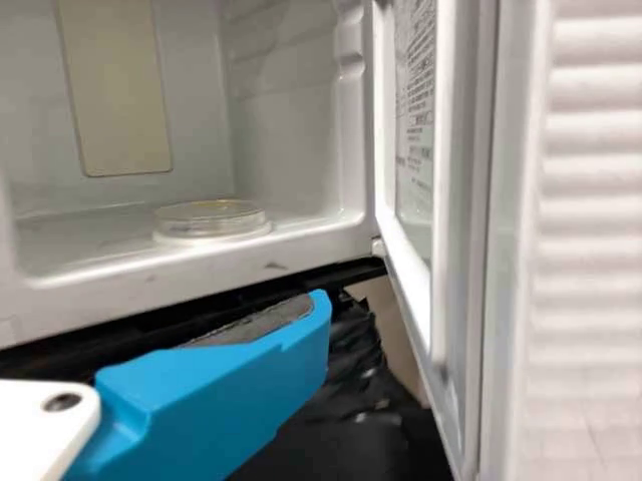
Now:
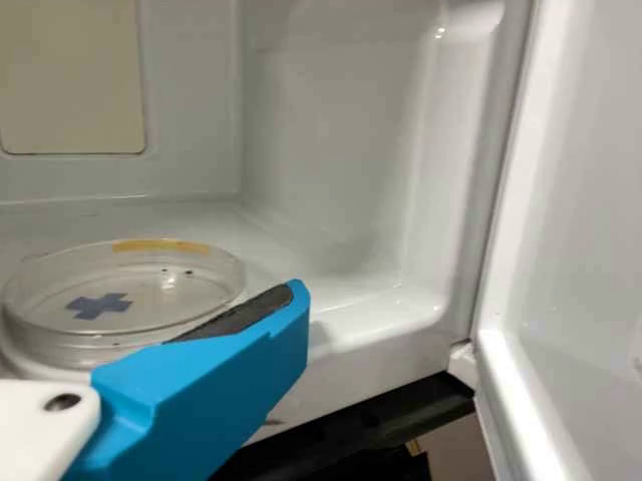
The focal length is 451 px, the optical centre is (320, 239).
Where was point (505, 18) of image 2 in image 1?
[365, 68]
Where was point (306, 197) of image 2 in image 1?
[282, 181]
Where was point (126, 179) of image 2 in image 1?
[161, 189]
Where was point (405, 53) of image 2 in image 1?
[326, 89]
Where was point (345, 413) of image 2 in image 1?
[320, 270]
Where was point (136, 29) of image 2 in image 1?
[161, 93]
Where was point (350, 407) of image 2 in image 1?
[322, 267]
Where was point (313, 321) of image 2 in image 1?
[297, 226]
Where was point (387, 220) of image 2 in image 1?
[330, 179]
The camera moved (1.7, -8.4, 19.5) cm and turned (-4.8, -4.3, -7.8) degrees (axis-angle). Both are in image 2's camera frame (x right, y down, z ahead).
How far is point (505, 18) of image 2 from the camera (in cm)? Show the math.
Match in image 1: (365, 68)
Lens distortion: small
Corrected for the turn = (365, 68) rotated by (4.8, 4.3, 7.8) degrees = (428, 31)
Parallax in x = 428 - 505 = -77 px
Pixels from centre = 428 - 320 = 108 px
Depth = (focal length · move right - pixels from centre · move ahead) / parallax = (451 · 1.7 - 108 · 19.5) / (-77) = (766.7 - 2106) / (-77) = -1339.3 / (-77) = 17.4 cm
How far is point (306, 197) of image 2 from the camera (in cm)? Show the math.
Match in image 1: (282, 181)
Lens distortion: small
Corrected for the turn = (282, 181) rotated by (4.8, 4.3, 7.8) degrees = (326, 140)
Parallax in y = 140 - 197 = -57 px
Pixels from centre = 140 - 239 = -99 px
Depth = (focal length · move down - pixels from centre · move ahead) / parallax = (451 · (-8.4) - (-99) · 19.5) / (-57) = (-3788.4 - (-1930.5)) / (-57) = -1857.9 / (-57) = 32.6 cm
